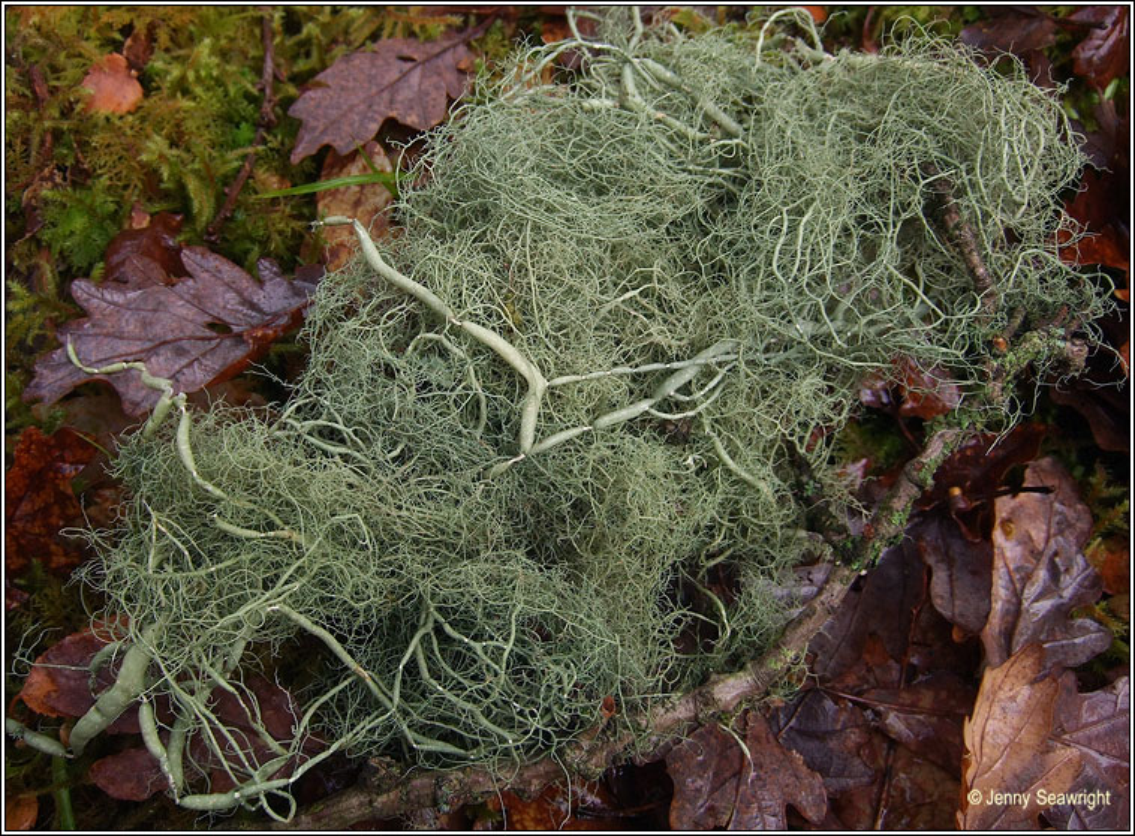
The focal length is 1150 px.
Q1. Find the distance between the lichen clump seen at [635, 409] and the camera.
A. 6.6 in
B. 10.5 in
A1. B

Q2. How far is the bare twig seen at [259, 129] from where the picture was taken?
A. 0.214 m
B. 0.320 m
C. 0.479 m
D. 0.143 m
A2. B

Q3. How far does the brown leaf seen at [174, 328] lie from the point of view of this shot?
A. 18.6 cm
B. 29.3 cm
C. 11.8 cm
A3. B

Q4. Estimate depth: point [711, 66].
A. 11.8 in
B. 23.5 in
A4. A

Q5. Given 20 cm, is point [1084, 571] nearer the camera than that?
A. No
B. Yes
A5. A

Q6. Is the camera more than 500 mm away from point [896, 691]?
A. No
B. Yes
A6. A

